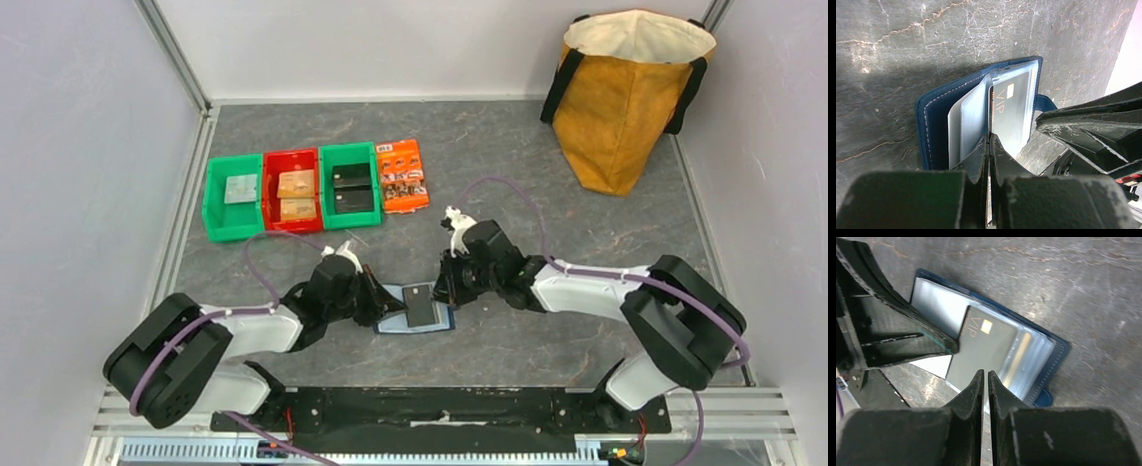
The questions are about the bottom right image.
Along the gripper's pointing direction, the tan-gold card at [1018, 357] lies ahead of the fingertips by 0.019 meters.
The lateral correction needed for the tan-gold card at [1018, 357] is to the right.
